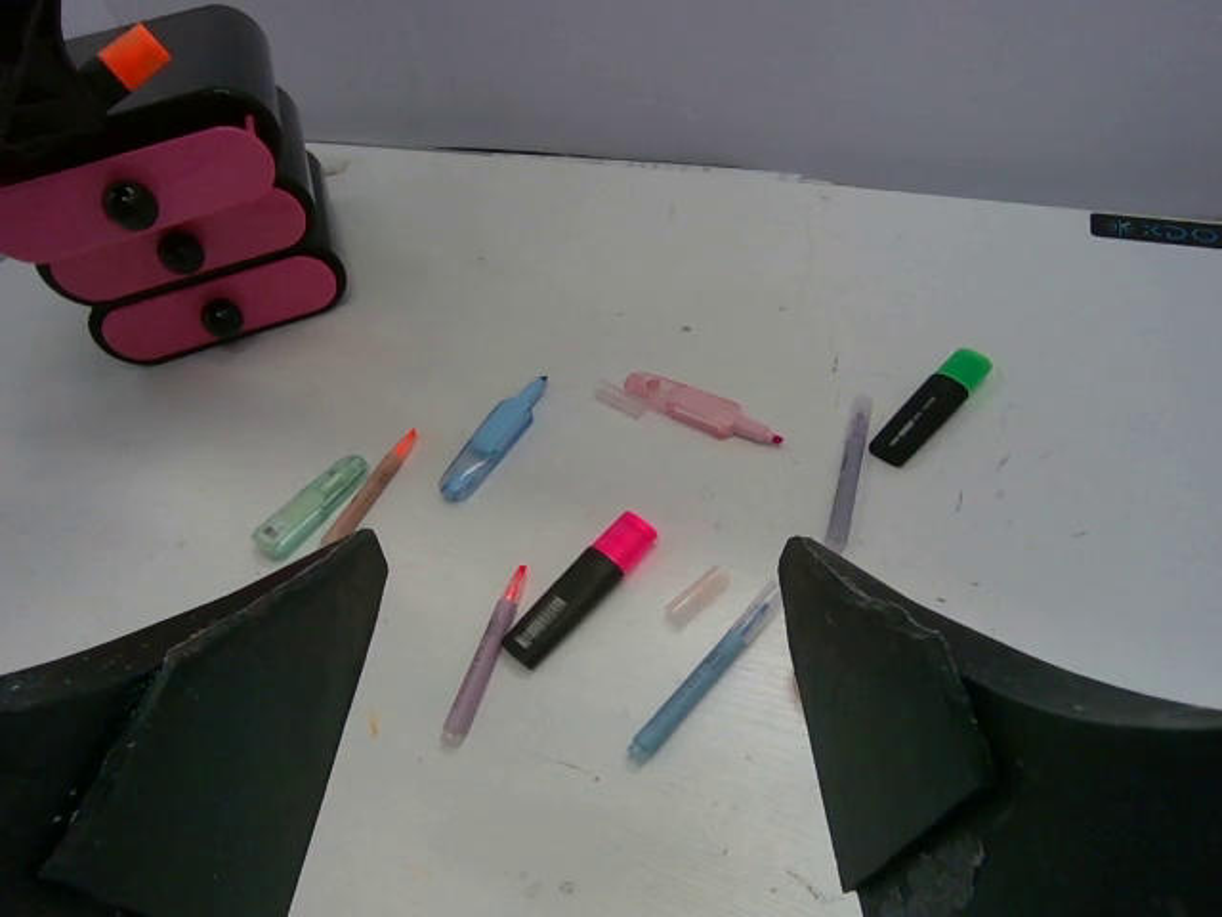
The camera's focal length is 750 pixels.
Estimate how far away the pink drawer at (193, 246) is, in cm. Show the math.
Actual span ≈ 17.7 cm
Endpoints: (61, 291), (304, 210)
Span in pixels = √((304 − 61)² + (291 − 210)²) = 256 px
Distance = focal length × actual span ÷ span in pixels = 750 × 17.7 ÷ 256 = 51.9 cm
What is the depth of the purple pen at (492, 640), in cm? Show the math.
Actual span ≈ 10.5 cm
Endpoints: (449, 744), (525, 565)
Span in pixels = √((525 − 449)² + (744 − 565)²) = 194 px
Distance = focal length × actual span ÷ span in pixels = 750 × 10.5 ÷ 194 = 40.6 cm
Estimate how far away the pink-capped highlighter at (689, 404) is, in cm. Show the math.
Actual span ≈ 11.2 cm
Endpoints: (629, 378), (780, 443)
Span in pixels = √((780 − 629)² + (443 − 378)²) = 164 px
Distance = focal length × actual span ÷ span in pixels = 750 × 11.2 ÷ 164 = 51.2 cm
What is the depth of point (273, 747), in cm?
10.3
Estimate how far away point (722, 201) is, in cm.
66.3
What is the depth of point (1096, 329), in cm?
51.0
